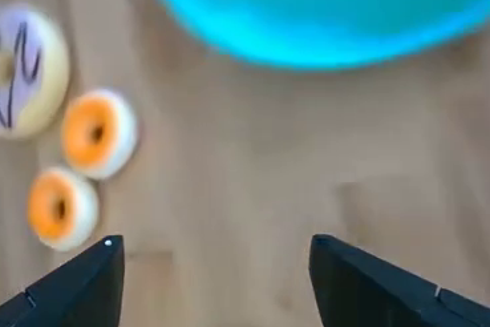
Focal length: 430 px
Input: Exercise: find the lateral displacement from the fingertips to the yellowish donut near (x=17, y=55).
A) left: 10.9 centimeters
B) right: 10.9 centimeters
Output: A
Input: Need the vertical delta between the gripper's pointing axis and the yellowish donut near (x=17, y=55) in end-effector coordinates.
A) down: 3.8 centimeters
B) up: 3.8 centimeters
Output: B
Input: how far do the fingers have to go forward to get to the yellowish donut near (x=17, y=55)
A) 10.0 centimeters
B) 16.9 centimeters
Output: B
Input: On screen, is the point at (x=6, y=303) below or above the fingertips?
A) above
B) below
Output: B
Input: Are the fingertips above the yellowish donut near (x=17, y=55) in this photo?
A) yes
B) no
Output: B
